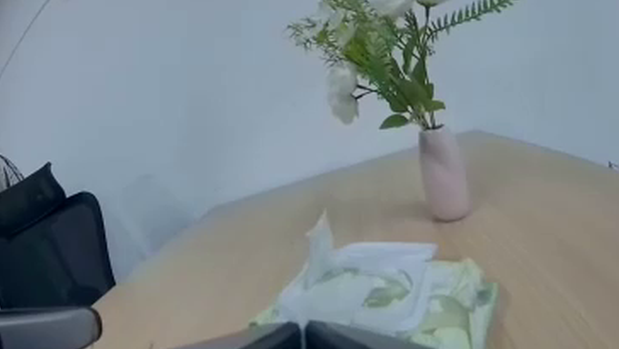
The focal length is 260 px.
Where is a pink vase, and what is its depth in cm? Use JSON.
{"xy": [444, 176], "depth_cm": 29.6}
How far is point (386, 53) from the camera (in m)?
0.225
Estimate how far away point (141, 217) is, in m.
1.068
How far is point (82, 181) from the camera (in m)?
1.062
